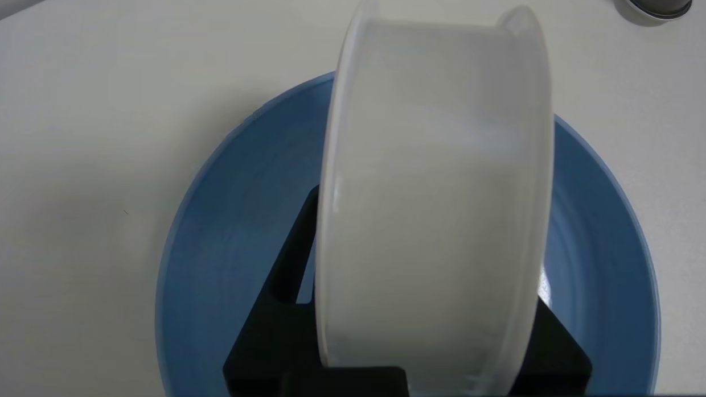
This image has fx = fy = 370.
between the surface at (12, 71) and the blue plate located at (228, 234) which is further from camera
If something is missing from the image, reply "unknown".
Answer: the surface at (12, 71)
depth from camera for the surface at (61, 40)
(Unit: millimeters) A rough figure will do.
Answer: about 197mm
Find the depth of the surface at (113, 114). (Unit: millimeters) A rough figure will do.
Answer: about 190mm
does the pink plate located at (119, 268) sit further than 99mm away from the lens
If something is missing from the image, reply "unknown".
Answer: unknown
